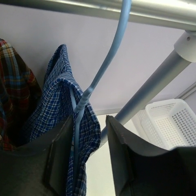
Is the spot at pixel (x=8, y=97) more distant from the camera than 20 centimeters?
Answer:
yes
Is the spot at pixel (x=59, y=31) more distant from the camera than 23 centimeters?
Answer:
yes
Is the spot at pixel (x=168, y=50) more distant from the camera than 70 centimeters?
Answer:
no
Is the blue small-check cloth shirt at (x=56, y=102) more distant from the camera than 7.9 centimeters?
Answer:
yes
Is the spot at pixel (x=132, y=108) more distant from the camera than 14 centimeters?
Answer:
yes
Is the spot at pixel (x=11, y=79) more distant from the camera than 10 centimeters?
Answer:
yes
